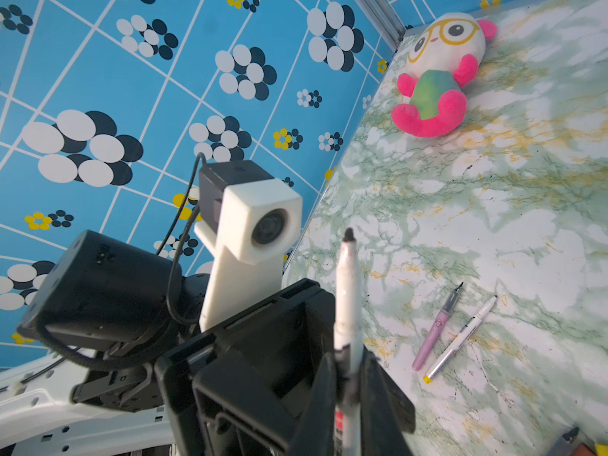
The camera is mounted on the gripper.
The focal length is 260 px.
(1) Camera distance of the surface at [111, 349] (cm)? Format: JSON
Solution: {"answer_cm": 18.6}
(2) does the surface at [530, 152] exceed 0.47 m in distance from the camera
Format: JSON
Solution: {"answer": false}
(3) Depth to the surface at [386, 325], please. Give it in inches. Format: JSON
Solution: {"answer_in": 14.7}
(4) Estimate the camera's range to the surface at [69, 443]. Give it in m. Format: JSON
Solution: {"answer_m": 0.346}
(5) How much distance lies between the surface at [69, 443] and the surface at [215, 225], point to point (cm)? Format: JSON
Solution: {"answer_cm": 38.5}
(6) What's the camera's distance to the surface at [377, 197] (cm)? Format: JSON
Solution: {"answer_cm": 47.2}
